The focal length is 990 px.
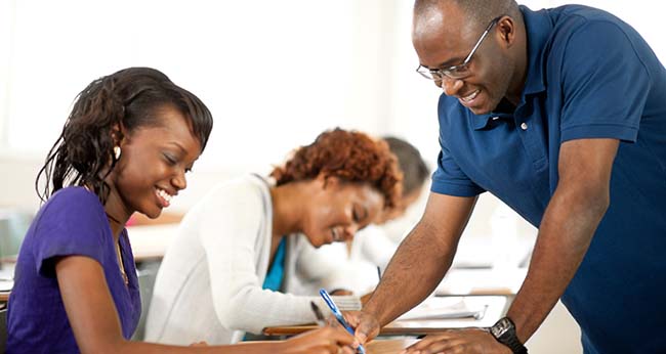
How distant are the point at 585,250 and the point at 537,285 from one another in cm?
11

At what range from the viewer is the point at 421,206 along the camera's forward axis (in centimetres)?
652

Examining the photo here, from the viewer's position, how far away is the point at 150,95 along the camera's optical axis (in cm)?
190

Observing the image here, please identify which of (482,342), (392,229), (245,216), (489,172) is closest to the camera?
(482,342)

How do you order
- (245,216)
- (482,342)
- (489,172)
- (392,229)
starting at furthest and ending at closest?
(392,229) → (245,216) → (489,172) → (482,342)

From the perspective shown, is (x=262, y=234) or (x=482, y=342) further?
(x=262, y=234)

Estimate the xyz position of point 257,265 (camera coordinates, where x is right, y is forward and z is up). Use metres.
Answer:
(-0.24, 3.12, -0.28)

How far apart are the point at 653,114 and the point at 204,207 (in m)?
1.51

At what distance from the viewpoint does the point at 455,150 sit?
6.97 feet

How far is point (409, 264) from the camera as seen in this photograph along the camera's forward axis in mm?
2148

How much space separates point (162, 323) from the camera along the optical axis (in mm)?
3016

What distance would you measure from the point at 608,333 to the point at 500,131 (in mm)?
482

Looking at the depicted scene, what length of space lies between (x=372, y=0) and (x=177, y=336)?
4035 millimetres

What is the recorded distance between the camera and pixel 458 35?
179 centimetres

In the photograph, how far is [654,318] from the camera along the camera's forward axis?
6.64ft

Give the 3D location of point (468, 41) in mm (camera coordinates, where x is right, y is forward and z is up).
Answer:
(246, 1800, 246)

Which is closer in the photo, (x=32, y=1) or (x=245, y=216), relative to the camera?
(x=245, y=216)

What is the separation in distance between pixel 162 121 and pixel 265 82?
4679 millimetres

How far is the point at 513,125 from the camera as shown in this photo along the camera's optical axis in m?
1.99

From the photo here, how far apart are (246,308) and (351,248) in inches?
64.8

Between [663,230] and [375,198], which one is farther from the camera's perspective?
[375,198]

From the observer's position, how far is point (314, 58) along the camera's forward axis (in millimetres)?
6625

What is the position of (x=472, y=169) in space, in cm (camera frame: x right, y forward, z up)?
(29, 210, 2)
